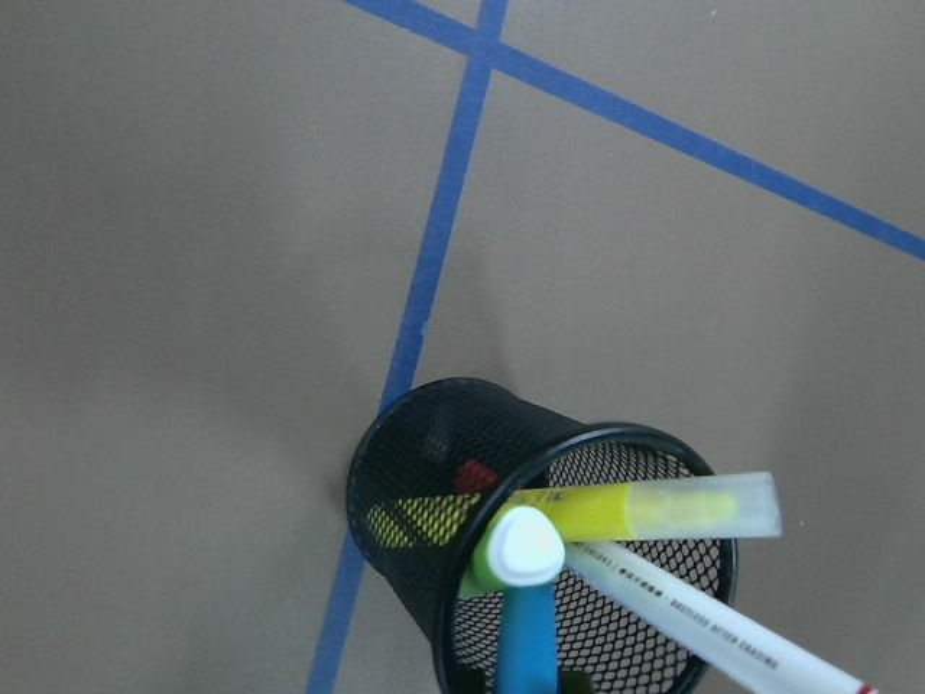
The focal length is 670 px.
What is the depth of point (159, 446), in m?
0.21
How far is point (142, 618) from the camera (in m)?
0.21
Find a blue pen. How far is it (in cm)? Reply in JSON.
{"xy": [525, 668], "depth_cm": 13.0}
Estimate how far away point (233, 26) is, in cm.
20.7
